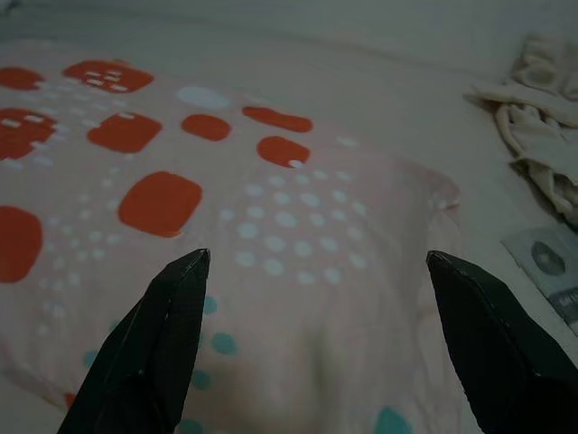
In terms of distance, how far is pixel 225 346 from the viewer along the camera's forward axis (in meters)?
0.25

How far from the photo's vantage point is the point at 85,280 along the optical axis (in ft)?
0.88

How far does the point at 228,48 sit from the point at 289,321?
71.8cm

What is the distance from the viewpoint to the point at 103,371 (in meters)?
0.07

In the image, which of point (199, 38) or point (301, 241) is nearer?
point (301, 241)

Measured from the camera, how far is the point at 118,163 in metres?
0.32

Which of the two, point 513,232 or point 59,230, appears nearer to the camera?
point 59,230

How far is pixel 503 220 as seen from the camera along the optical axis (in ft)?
1.77

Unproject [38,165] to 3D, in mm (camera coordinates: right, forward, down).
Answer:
(-212, 308, -40)

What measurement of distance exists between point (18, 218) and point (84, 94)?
0.486ft

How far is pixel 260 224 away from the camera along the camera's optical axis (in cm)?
29.7

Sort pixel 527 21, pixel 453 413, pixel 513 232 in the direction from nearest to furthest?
pixel 453 413, pixel 513 232, pixel 527 21

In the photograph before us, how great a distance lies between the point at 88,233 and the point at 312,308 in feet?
0.59

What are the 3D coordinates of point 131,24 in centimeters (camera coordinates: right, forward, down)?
(-36.5, 84.3, -43.5)

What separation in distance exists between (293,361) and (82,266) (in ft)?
0.56

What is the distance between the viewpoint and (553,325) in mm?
438

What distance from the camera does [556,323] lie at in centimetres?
44.0

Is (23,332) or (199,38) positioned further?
(199,38)

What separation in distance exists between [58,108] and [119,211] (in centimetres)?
14.6

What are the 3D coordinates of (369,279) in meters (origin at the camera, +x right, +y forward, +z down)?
(0.065, 0.296, 0.053)

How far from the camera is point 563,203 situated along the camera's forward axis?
0.55m

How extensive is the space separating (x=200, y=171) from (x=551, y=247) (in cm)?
49.6

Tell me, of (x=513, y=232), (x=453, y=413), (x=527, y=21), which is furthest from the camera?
(x=527, y=21)
